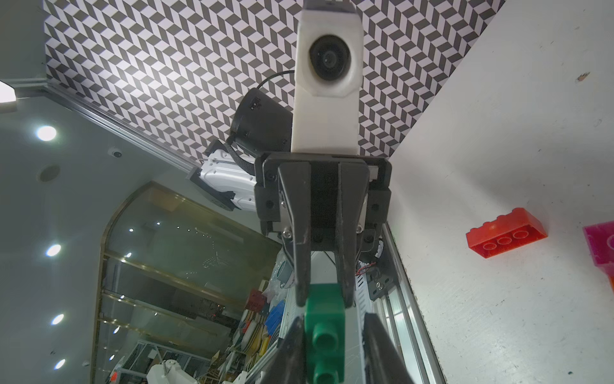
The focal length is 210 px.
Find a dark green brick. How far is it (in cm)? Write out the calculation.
Pixel: (324, 311)
Endpoints: (304, 333), (345, 333)
Apparent span = 345 - 304 = 41 px
Actual span ~ 1.5 cm
Depth = focal length * actual span / apparent span = 210 * 1.5 / 41 = 7.7 cm
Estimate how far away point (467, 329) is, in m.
0.231
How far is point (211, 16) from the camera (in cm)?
48.2
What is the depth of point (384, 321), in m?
0.332
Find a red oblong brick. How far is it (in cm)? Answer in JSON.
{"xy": [507, 237], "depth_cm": 22.3}
